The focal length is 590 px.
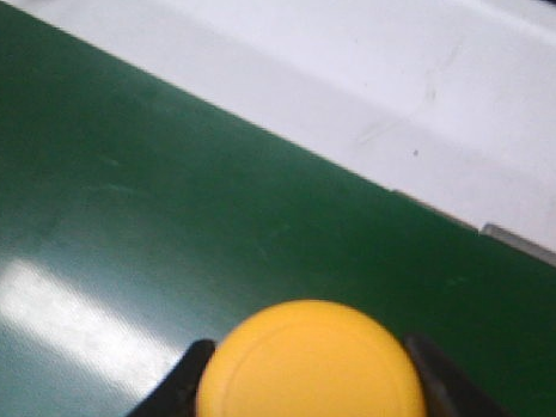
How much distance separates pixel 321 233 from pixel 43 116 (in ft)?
0.343

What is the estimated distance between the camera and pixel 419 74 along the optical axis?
301mm

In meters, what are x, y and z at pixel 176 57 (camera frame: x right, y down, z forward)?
(-0.051, -0.076, 0.304)

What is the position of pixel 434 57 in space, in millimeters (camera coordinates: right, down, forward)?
(81, -78, 306)

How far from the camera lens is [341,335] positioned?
92 millimetres

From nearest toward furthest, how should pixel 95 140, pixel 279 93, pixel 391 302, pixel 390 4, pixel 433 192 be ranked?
pixel 391 302 < pixel 95 140 < pixel 433 192 < pixel 279 93 < pixel 390 4

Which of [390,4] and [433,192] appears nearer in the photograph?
[433,192]

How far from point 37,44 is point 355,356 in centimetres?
18.3

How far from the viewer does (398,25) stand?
0.314 m

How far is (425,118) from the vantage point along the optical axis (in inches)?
11.44

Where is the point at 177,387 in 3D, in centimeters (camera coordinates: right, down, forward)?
(-1.6, 2.8, 9.3)

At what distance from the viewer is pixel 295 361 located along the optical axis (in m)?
0.089

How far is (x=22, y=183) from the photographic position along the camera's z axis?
0.659ft

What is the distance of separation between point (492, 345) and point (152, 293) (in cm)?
10.7

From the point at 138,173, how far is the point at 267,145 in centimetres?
4.5

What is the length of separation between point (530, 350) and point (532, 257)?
30 millimetres

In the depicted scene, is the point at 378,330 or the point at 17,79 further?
the point at 17,79

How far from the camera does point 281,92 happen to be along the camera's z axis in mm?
296

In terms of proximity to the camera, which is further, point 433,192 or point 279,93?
point 279,93

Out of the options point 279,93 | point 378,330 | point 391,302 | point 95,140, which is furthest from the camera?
point 279,93

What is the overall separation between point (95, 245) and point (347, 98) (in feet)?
0.505

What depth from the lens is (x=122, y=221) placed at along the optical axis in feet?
0.641

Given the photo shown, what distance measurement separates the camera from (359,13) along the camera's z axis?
0.317 meters
